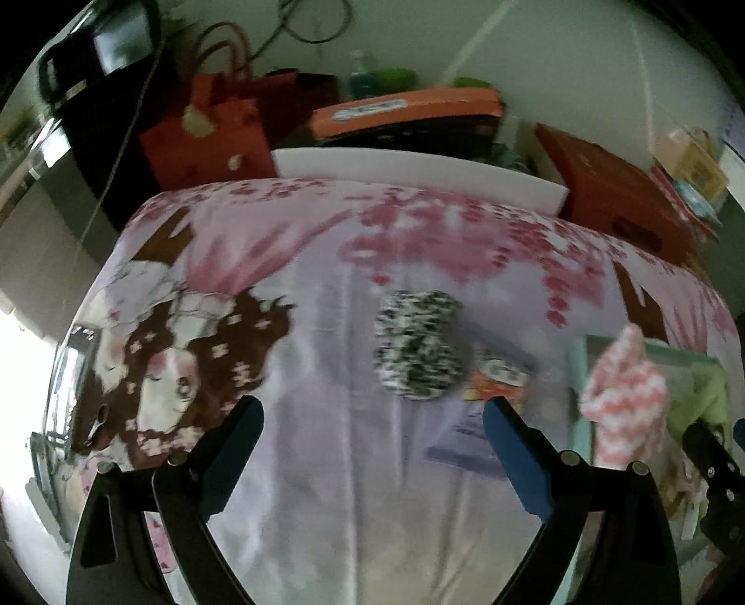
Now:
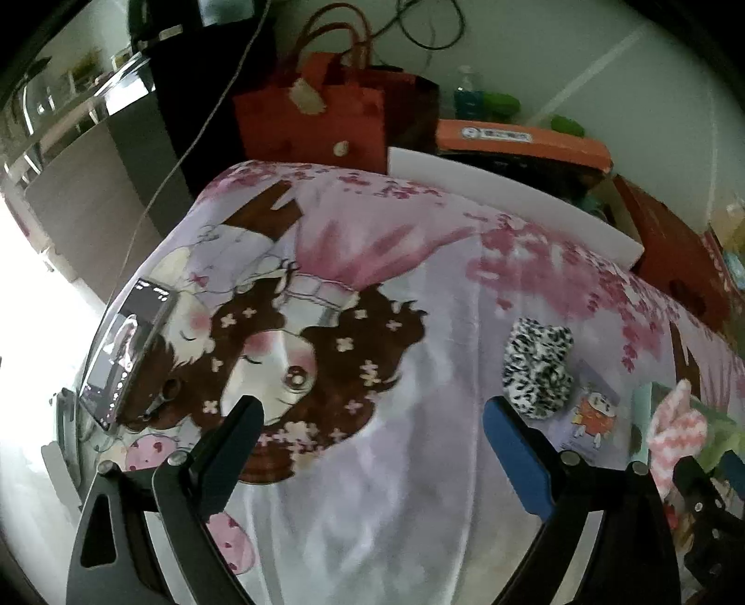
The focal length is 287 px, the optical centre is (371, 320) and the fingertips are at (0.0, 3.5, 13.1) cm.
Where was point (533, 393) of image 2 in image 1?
[404, 372]
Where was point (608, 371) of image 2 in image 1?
[525, 331]
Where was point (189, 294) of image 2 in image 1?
[108, 330]
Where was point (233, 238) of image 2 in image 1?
[139, 271]
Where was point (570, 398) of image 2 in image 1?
[463, 370]
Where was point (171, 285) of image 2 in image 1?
[95, 325]
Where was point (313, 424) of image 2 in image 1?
[200, 427]
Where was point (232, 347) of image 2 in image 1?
[140, 370]
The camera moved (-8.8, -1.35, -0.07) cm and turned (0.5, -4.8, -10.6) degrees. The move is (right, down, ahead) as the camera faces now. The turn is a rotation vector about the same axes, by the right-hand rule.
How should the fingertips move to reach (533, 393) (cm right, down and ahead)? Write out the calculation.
Match in image 1: (404, 372)
Lens distortion: too large to triangulate
Depth ≈ 17.7 cm
Right of the camera ≈ 11.6 cm
Down from the camera ≈ 5.2 cm
From the fingertips = (right, down, depth) − fingertips = (11.6, 5.2, 17.7) − (0.0, 3.5, 13.1) = (11.6, 1.7, 4.6) cm
Is that point where the fingertips would close? no
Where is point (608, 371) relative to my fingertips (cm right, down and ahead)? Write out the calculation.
Match in image 1: (525, 331)
Lens distortion: too large to triangulate
Depth ≈ 20.6 cm
Right of the camera ≈ 23.3 cm
Down from the camera ≈ 5.0 cm
From the fingertips = (right, down, depth) − fingertips = (23.3, 5.0, 20.6) − (0.0, 3.5, 13.1) = (23.3, 1.5, 7.5) cm
Is that point where the fingertips would close? no
